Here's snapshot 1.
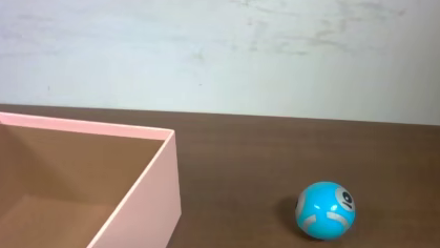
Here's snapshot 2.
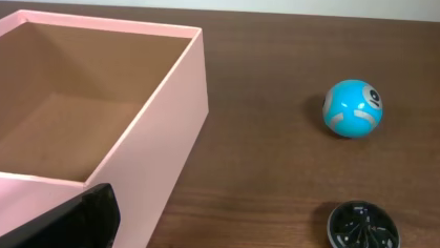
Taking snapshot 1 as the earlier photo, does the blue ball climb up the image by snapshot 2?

yes

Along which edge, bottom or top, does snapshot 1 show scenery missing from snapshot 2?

top

